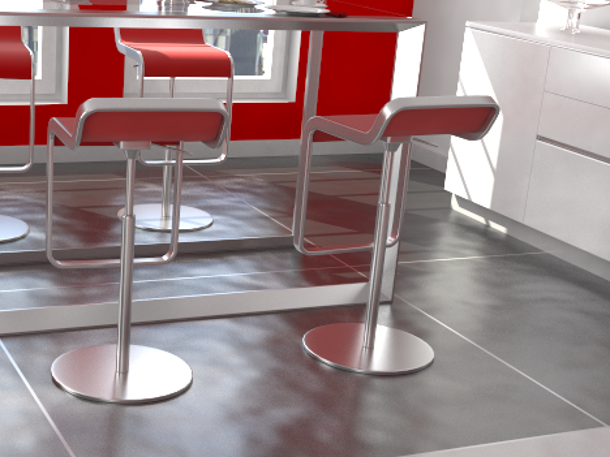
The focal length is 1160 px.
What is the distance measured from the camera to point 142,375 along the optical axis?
3332mm

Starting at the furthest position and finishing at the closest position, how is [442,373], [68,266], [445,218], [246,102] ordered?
[246,102], [445,218], [442,373], [68,266]

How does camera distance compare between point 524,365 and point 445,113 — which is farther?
point 524,365

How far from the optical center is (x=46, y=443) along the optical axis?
289 cm

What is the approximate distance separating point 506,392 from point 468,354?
11.7 inches

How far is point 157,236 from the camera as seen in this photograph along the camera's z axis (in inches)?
187

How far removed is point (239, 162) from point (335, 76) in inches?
30.1

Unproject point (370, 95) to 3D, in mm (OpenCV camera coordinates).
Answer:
(366, -750, 6659)

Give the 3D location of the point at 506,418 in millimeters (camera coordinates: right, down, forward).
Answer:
(568, 541, 3319)

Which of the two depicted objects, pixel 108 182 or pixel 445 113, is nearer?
pixel 445 113

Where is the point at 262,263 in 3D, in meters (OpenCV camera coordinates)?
(-0.17, 0.14, 4.53)

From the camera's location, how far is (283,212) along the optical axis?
530 centimetres

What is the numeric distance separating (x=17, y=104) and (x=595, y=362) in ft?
10.6

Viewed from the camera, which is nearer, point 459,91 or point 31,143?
point 31,143

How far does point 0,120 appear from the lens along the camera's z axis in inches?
224

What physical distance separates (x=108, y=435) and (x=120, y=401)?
203 millimetres

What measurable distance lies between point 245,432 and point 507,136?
99.4 inches

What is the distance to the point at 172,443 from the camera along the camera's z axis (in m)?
2.96

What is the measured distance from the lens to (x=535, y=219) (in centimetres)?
502

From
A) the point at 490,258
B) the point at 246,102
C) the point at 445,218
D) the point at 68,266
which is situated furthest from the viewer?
the point at 246,102

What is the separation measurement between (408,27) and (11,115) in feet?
8.26

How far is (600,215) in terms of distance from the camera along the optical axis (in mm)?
4672

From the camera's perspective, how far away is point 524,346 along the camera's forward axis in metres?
3.90
